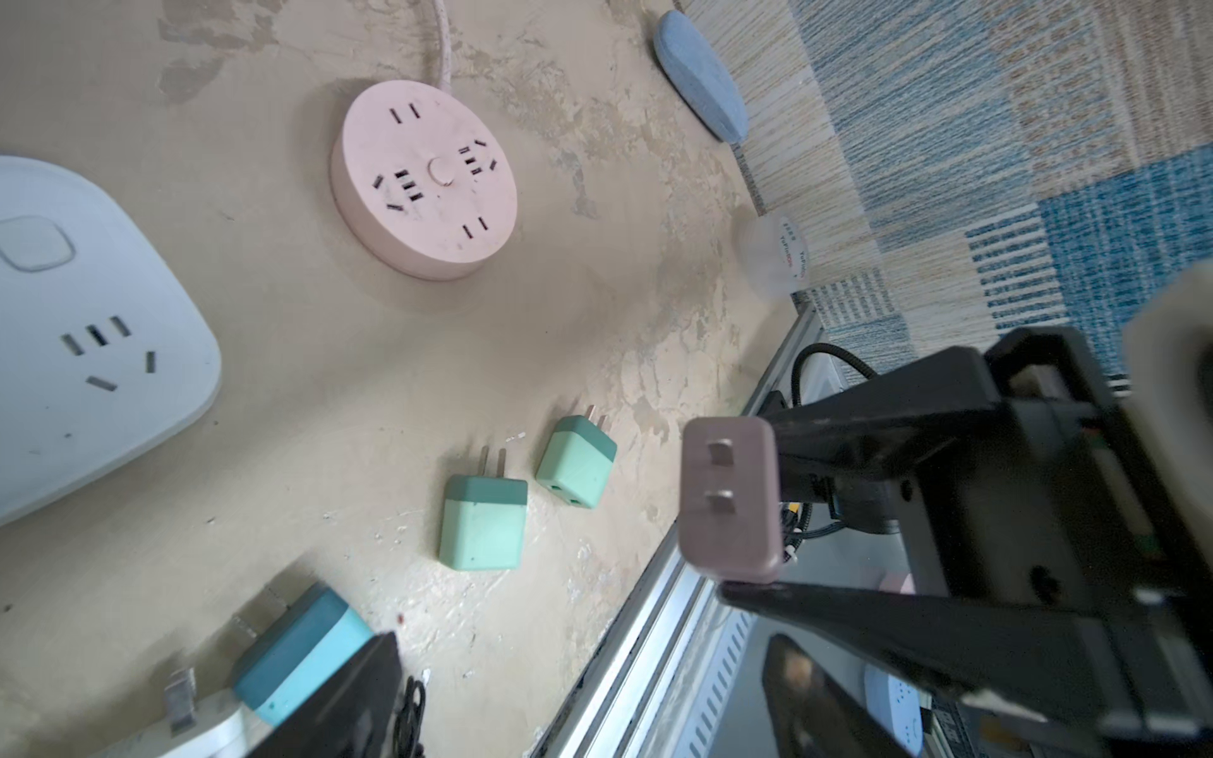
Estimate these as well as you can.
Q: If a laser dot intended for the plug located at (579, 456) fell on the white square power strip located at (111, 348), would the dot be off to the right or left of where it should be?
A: Left
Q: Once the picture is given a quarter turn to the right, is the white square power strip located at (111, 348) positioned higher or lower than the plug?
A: Higher
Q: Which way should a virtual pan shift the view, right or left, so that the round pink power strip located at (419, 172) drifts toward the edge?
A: Right
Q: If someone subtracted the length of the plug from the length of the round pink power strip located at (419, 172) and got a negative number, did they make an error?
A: Yes
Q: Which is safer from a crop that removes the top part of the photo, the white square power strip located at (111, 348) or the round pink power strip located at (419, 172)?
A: The white square power strip
